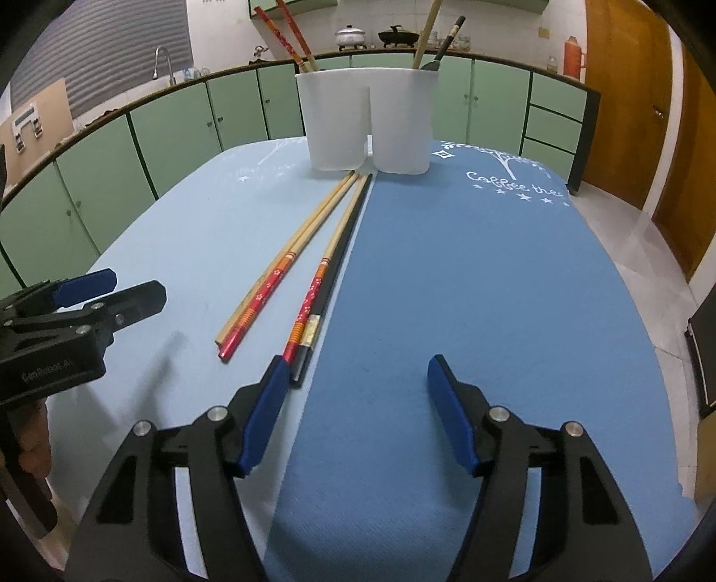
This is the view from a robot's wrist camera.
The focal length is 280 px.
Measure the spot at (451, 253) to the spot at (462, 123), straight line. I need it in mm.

Approximately 1759 mm.

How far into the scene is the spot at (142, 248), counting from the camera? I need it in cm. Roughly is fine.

23 cm from the camera.

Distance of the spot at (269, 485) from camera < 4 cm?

No

